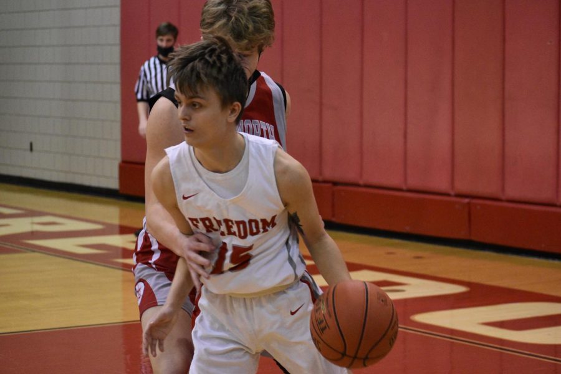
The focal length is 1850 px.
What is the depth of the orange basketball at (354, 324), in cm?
468.2
